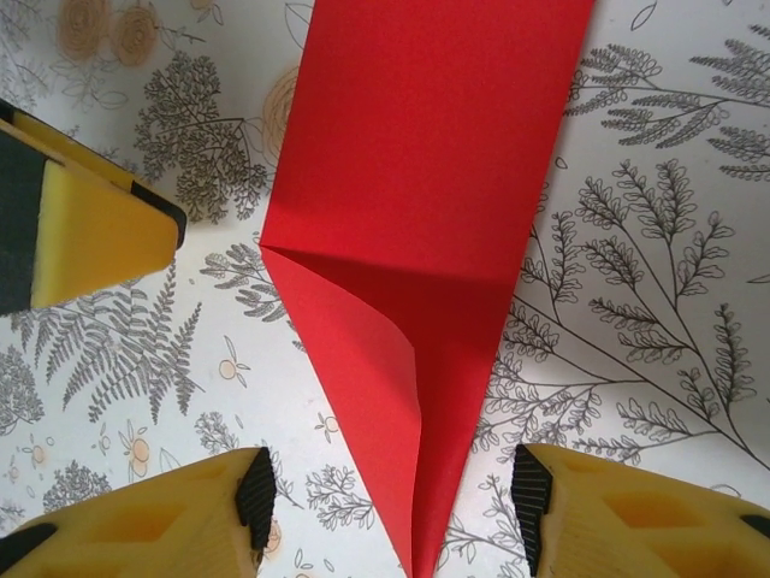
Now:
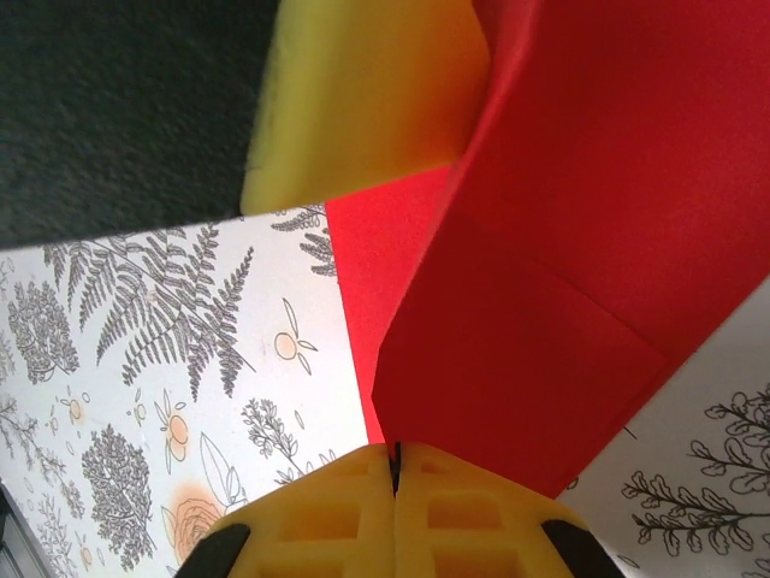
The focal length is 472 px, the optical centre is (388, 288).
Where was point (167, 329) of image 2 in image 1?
[131, 370]
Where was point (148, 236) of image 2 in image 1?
[114, 300]
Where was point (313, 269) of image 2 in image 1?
[245, 313]
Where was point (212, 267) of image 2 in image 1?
[169, 319]
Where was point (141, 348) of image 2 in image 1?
[107, 389]
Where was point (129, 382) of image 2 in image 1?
[95, 419]
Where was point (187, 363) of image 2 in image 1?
[148, 394]
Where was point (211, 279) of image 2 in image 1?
[168, 328]
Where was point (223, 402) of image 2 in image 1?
[179, 420]
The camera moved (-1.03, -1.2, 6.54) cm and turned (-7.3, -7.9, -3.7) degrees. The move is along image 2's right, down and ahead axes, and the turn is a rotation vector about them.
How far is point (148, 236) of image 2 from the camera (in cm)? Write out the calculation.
In image 1: (114, 300)
Lens distortion: small
Without the rotation = (114, 300) rotated by (7.3, 7.9, 3.7) degrees = (195, 226)
Disparity in x = 195 − 148 = 47 px
Pixels from centre = 195 − 388 = -193 px
Depth = (focal length × move right − pixels from centre × move ahead) / disparity = (472 × (-1.03) − (-193) × 6.54) / 47 = (-486.16 − (-1262.22)) / 47 = 776.06 / 47 = 16.5 cm
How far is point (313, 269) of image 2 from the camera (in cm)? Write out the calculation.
In image 1: (245, 313)
Lens distortion: small
Without the rotation = (245, 313) rotated by (7.3, 7.9, 3.7) degrees = (314, 246)
Disparity in y = 246 − 269 = -23 px
Pixels from centre = 246 − 288 = -42 px
Depth = (focal length × move down − pixels from centre × move ahead) / disparity = (472 × (-1.2) − (-42) × 6.54) / (-23) = (-566.4 − (-274.68)) / (-23) = -291.72 / (-23) = 12.7 cm
